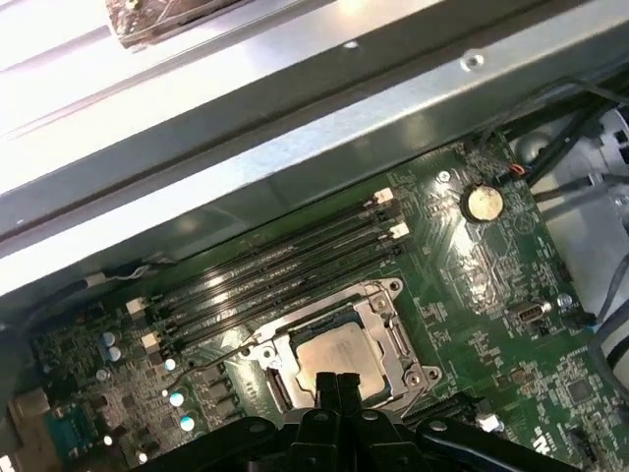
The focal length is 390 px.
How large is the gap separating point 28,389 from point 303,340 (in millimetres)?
146

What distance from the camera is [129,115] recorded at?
0.829 feet

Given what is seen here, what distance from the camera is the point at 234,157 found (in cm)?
7.8

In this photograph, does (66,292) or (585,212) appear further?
(585,212)

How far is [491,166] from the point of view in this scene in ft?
0.75

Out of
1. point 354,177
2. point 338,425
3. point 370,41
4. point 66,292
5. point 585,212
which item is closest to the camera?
point 370,41

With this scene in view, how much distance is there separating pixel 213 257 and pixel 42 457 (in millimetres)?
136

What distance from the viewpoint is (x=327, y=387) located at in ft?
0.46

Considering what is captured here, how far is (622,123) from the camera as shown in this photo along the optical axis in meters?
0.22

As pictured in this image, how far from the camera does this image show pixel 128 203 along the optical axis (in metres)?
0.08

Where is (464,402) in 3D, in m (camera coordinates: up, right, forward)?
(-0.092, 0.086, 0.220)

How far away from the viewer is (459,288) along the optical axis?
0.23 metres

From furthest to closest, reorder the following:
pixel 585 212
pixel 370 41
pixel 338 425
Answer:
pixel 585 212 > pixel 338 425 > pixel 370 41

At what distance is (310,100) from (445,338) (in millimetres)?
187

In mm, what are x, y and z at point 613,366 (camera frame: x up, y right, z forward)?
(-74, 177, 227)

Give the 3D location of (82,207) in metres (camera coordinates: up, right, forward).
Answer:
(0.007, -0.047, 0.078)

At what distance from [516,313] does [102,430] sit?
9.66 inches

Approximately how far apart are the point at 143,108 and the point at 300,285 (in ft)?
0.51

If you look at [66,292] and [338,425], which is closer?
[338,425]

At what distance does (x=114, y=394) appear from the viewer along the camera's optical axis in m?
0.23

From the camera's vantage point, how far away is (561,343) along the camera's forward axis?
0.23m

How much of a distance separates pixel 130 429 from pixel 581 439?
0.26 meters
